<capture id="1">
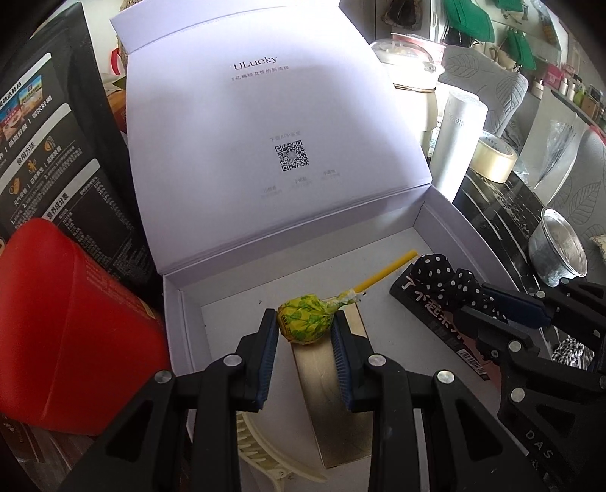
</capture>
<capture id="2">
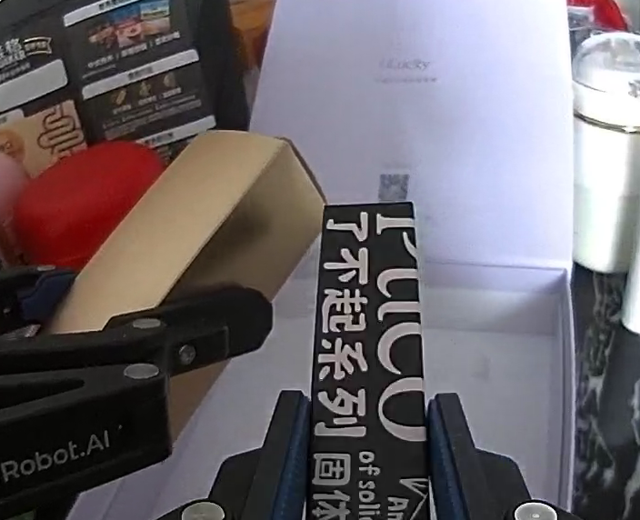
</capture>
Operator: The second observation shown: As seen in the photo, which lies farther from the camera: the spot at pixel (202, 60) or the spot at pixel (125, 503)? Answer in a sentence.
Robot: Comparing the spot at pixel (202, 60) with the spot at pixel (125, 503), the object at greater depth is the spot at pixel (202, 60).
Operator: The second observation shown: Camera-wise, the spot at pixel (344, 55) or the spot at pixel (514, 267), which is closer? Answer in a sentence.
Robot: Between the spot at pixel (344, 55) and the spot at pixel (514, 267), the one that comes first in depth is the spot at pixel (514, 267).
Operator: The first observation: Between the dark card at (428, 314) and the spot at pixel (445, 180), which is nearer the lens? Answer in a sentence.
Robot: Checking the spot at pixel (445, 180) against the dark card at (428, 314), the one with less depth is the dark card at (428, 314).
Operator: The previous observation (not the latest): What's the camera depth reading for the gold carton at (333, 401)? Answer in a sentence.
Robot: Looking through the camera, the gold carton at (333, 401) is about 10.5 centimetres away.
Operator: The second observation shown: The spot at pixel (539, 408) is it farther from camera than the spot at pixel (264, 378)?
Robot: No.
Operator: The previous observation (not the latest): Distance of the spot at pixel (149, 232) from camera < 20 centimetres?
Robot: Yes.
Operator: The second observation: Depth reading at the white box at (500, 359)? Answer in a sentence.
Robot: From the lens, the white box at (500, 359) is about 33.0 centimetres away.
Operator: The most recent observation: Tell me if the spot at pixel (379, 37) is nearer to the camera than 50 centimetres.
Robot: Yes.
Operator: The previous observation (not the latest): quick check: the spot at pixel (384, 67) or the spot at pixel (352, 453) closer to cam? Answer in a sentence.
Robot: When the spot at pixel (384, 67) and the spot at pixel (352, 453) are compared by distance to the camera, the closer is the spot at pixel (352, 453).
